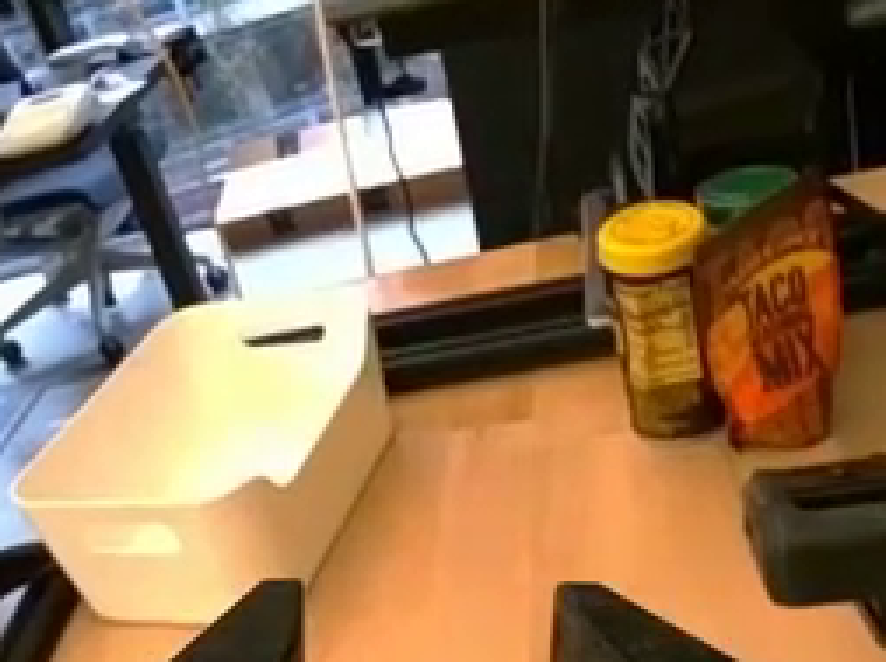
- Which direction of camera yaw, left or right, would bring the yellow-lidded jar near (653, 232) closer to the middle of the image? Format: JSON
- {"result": "right"}
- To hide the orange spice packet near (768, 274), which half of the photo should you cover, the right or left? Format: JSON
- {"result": "right"}
